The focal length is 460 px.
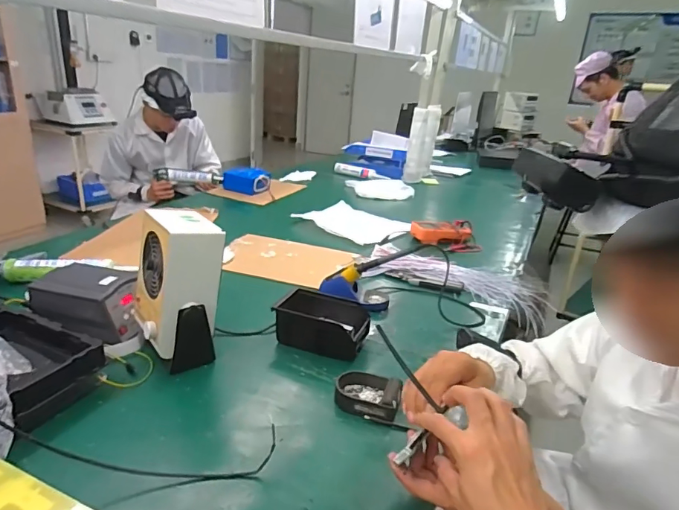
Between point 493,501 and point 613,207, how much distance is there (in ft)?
0.868

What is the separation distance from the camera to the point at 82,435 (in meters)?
0.609

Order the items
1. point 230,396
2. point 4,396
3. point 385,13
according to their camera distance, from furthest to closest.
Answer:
point 385,13 > point 230,396 > point 4,396

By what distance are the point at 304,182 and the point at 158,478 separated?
5.458 feet

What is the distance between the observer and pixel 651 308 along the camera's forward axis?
444 mm

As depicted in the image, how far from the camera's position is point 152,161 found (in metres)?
2.012

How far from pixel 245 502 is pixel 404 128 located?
2.496 metres

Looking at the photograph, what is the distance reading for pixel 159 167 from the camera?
2.058 metres

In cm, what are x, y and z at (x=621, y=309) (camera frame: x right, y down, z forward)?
(27.7, 5.4, 47.3)

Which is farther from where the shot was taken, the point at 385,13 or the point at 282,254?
the point at 385,13

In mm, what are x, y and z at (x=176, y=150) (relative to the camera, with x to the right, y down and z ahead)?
(-735, -467, 2046)

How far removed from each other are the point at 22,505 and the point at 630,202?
21.60 inches

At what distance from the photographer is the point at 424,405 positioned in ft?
1.756

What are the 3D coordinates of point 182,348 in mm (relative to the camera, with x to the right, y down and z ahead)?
(-259, 153, 742)

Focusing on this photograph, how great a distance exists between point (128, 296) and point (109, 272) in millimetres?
96

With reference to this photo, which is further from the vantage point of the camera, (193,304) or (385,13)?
(385,13)

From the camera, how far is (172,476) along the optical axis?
1.856 ft

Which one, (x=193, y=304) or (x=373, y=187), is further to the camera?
(x=373, y=187)

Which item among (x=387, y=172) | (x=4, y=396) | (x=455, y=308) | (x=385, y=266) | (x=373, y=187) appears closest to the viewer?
(x=4, y=396)

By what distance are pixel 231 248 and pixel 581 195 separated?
1.029 meters

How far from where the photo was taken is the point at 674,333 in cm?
44.4

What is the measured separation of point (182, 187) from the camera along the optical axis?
2.115 metres

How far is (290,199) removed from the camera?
183.0 cm
